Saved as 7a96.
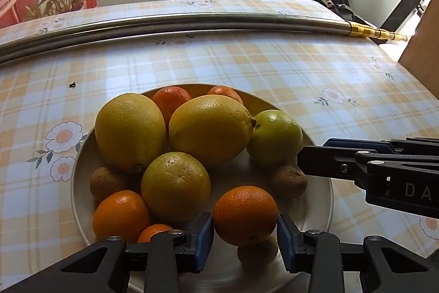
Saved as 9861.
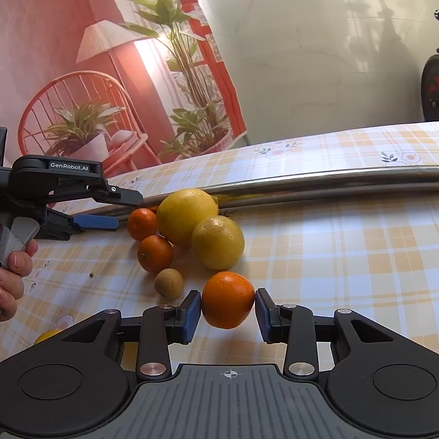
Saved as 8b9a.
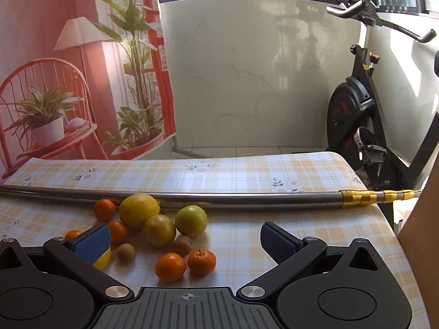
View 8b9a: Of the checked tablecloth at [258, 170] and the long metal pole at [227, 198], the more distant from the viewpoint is the checked tablecloth.
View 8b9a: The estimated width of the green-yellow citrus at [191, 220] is two inches.
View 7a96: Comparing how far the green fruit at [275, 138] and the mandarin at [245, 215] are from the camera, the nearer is the mandarin.
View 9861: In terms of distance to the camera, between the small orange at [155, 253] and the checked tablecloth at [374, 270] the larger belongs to the small orange.
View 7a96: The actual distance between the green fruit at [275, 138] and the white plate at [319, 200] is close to two inches.
